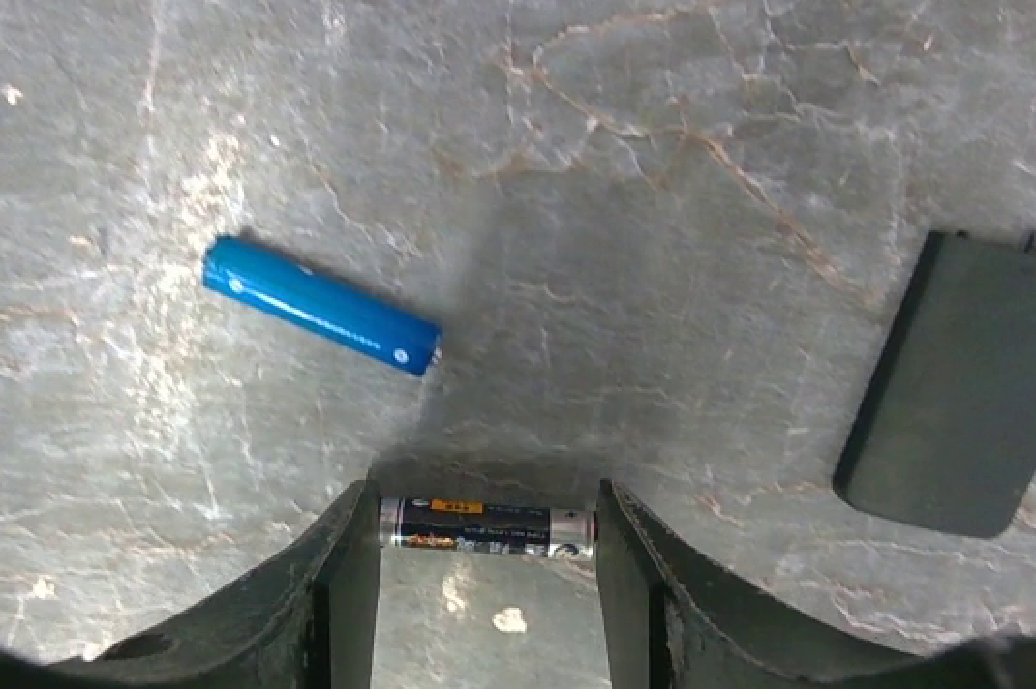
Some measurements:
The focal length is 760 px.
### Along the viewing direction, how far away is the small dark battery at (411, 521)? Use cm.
14.6 cm, roughly.

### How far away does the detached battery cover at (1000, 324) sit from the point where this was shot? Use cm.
Roughly 14.2 cm.

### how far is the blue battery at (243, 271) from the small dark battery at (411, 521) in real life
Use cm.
approx 5.5 cm

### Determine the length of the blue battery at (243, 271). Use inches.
Best guess, 1.7 in.

